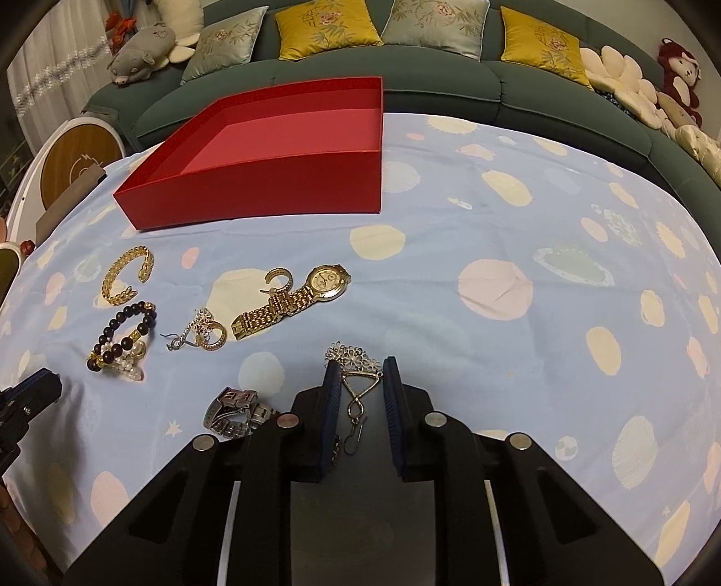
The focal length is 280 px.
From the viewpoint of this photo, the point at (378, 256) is 6.6 in away.
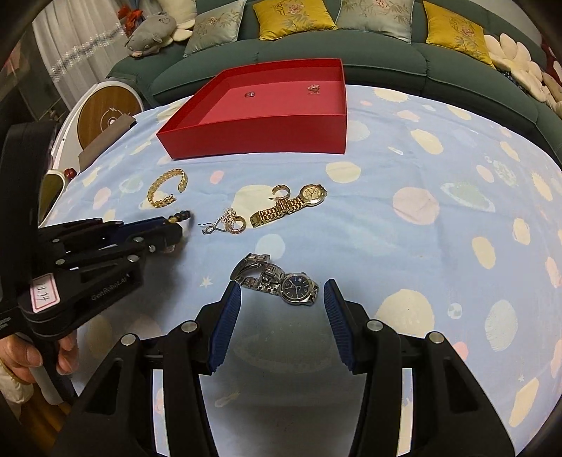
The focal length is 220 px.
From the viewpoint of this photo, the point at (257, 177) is 8.6 in away.
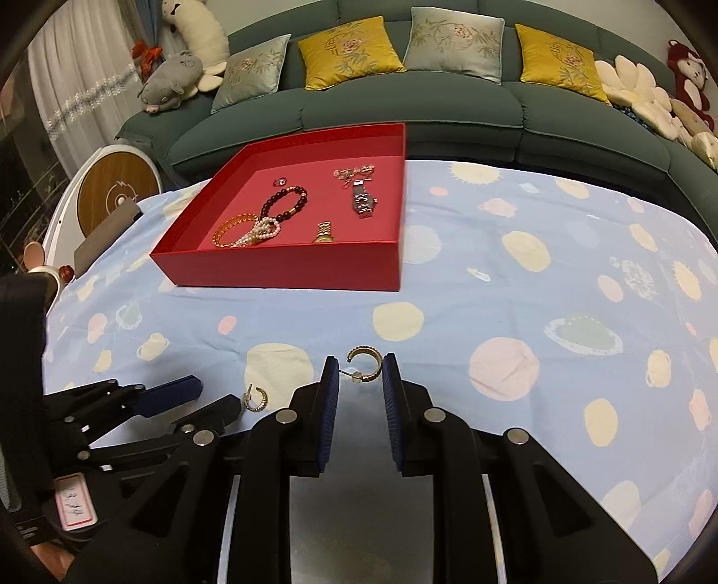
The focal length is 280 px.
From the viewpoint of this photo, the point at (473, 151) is 29.5 in away.
